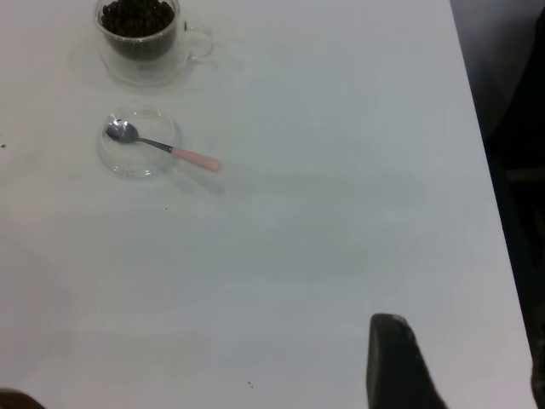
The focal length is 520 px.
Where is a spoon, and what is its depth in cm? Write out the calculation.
Location: (122, 131)
Endpoints: (106, 127), (219, 161)
Span in pixels = sqrt((219 - 106)**2 + (161 - 127)**2) = 118 px
Real span ~ 12.6 cm
Depth = focal length * real span / span in pixels = 520 * 12.6 / 118 = 55.5 cm
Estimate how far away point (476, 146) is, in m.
0.57
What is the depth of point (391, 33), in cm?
65.0
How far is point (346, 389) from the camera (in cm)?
44.4
